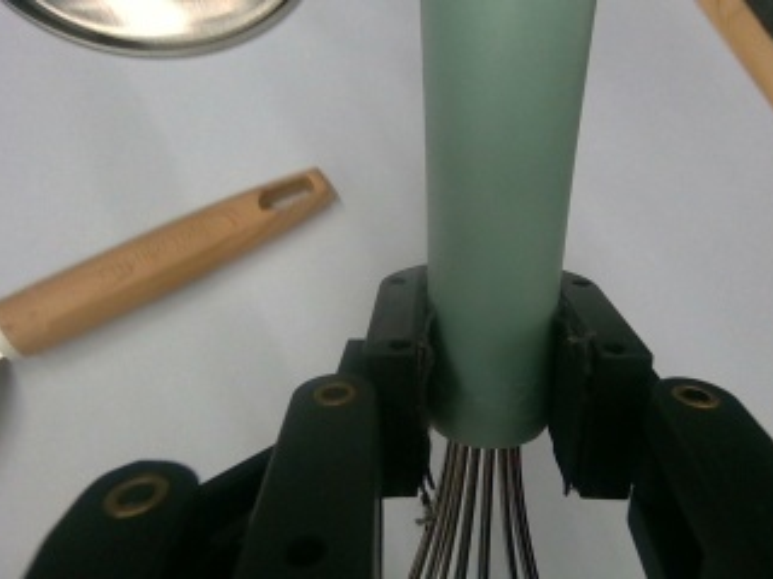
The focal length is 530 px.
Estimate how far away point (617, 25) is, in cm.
28.2
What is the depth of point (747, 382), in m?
0.243
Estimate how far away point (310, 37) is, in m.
0.238
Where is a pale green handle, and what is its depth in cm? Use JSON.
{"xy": [506, 47], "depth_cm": 6.7}
